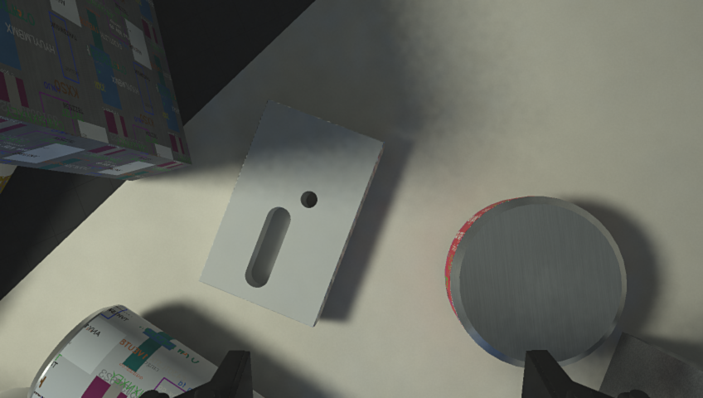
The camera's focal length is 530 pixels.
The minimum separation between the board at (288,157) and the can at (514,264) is 5.3cm.
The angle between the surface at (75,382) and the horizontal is 14°.
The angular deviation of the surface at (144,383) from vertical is 50°.
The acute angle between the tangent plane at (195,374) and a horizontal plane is 71°.
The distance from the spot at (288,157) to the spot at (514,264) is 12.8cm.
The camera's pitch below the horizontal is 85°.
